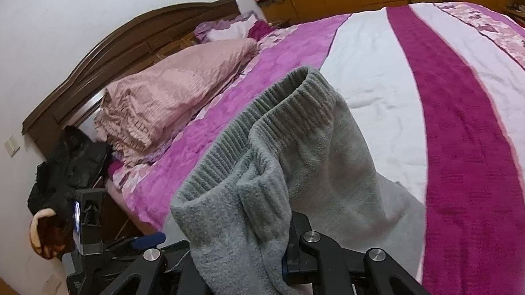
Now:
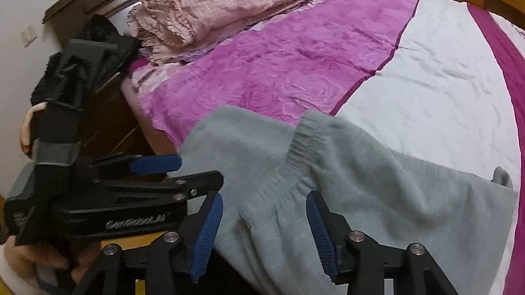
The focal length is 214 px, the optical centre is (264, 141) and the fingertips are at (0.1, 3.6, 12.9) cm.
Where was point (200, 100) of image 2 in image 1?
[167, 195]
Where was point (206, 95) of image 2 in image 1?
[171, 190]
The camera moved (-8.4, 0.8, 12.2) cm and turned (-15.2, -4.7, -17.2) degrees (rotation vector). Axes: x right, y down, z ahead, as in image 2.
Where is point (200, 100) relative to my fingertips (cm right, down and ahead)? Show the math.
Match in image 1: (167, 195)
Lens distortion: too large to triangulate
Depth by eye: about 33.6 cm
Right of the camera: about -10.4 cm
Down from the camera: about -6.8 cm
Offset = (right, down, depth) - fingertips = (-10.4, -6.8, 33.6) - (0.1, 3.6, 12.9) = (-10.5, -10.4, 20.7) cm
If I closed now, would that point be between the fingertips? no
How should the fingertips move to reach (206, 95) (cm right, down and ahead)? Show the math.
Match in image 1: (171, 190)
Lens distortion: too large to triangulate
Depth by eye: about 35.0 cm
Right of the camera: about -9.8 cm
Down from the camera: about -7.9 cm
Offset = (right, down, depth) - fingertips = (-9.8, -7.9, 35.0) - (0.1, 3.6, 12.9) = (-9.9, -11.5, 22.1) cm
If I closed now, would that point be between the fingertips? no
